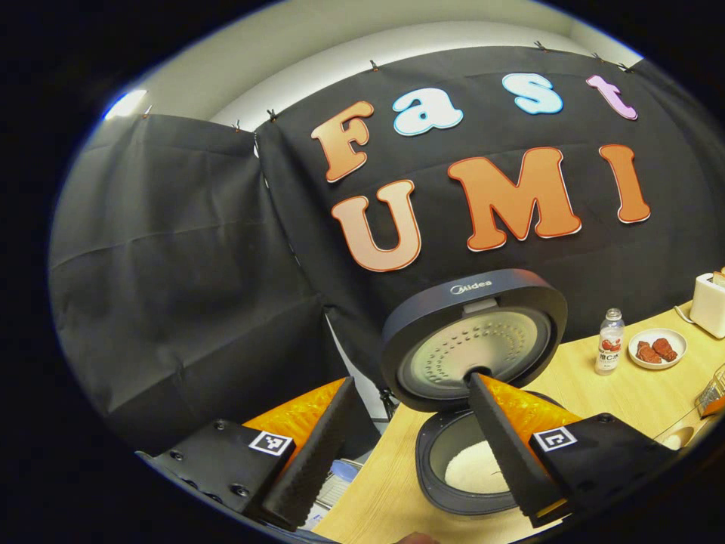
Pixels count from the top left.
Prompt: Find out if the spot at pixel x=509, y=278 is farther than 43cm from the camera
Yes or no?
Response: No.

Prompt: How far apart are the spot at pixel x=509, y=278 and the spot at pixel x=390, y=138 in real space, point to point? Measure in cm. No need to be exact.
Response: 73cm.

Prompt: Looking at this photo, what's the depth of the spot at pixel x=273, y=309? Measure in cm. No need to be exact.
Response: 82cm.

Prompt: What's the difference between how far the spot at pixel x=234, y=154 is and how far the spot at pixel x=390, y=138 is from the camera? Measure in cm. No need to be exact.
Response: 16cm.

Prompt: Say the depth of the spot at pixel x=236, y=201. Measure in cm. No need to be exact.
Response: 82cm.

